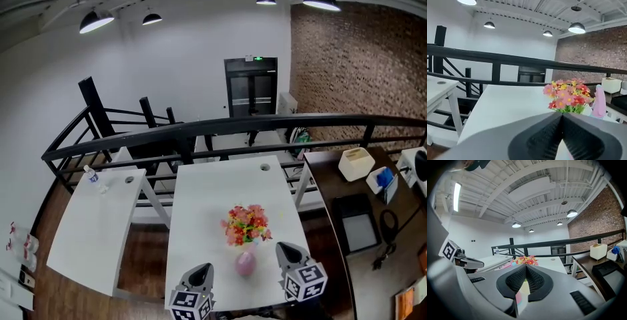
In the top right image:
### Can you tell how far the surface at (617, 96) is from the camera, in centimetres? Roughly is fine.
49 cm.

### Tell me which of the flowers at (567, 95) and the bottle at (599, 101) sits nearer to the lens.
The bottle.

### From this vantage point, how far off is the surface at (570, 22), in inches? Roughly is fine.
150 in.

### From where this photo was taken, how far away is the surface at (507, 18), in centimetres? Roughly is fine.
448 cm.

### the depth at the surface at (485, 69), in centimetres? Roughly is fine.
460 cm.

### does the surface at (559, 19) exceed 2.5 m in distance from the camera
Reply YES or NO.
YES.

